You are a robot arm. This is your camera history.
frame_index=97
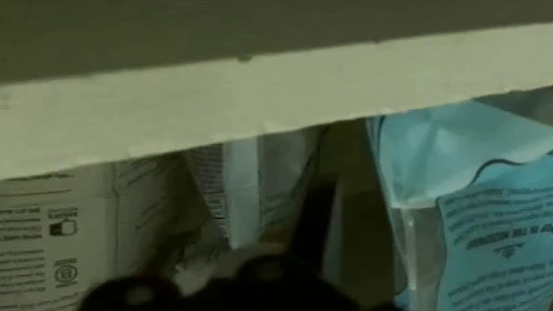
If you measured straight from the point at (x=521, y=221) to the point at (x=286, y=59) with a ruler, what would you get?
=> 13.3cm
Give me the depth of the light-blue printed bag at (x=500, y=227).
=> 25.6cm
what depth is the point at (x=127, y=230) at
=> 33.8cm
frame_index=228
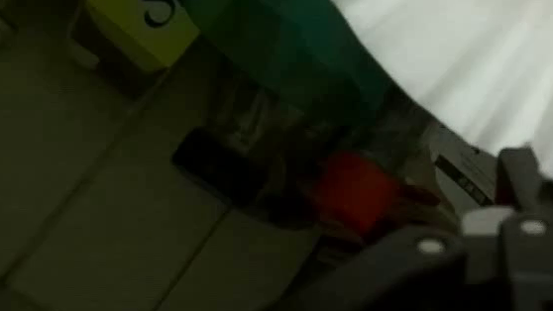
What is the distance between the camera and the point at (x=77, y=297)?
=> 44.4cm
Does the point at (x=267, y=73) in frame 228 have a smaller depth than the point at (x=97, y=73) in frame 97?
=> No
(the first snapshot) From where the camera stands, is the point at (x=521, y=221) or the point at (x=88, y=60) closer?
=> The point at (x=88, y=60)
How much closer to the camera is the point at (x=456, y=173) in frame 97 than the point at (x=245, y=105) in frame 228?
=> 11.4cm
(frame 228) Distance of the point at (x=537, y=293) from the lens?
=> 9.7cm
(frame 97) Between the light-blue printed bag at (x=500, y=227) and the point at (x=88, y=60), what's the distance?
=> 15.9cm
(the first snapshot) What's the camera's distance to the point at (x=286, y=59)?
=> 17.1cm
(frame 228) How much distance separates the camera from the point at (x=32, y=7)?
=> 39.6cm
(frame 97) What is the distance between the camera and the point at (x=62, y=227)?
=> 31.8cm
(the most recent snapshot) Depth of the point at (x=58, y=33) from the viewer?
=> 41.1cm
